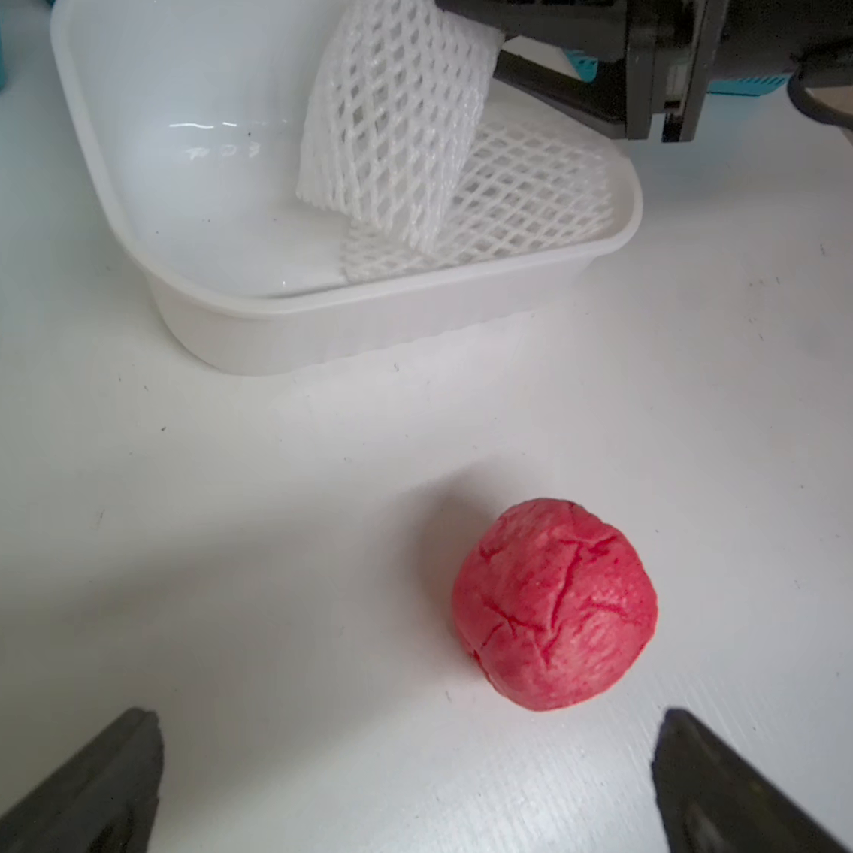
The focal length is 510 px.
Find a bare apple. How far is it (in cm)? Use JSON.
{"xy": [555, 606], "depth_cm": 16.5}
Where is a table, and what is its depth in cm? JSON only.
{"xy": [2, 507], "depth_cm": 17.7}
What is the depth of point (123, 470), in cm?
19.3
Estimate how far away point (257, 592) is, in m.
0.19
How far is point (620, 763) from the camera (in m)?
0.21
